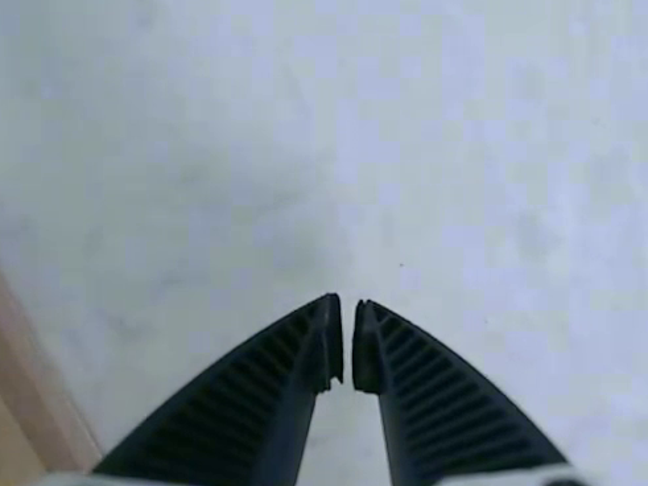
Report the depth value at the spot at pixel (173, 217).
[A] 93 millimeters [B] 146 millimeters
[B]

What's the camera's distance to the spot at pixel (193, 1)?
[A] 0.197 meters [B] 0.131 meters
[B]

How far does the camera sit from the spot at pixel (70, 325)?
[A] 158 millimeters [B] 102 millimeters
[A]

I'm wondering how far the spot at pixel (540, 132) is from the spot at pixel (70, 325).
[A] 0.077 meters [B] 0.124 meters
[B]

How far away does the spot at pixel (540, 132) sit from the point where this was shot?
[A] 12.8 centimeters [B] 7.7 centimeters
[A]

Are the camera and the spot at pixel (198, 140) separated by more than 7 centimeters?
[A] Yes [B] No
[A]

